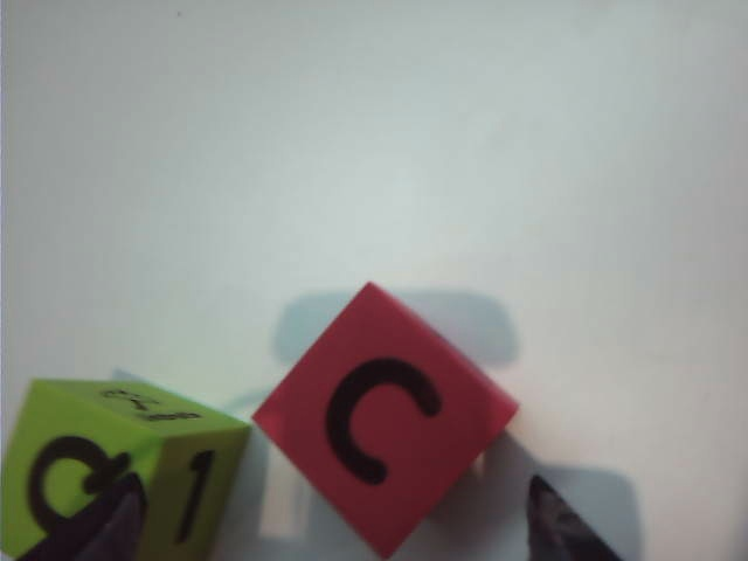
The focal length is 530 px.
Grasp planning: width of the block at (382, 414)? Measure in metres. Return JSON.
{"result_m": 0.049}
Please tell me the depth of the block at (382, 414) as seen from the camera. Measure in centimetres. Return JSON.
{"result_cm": 13.4}
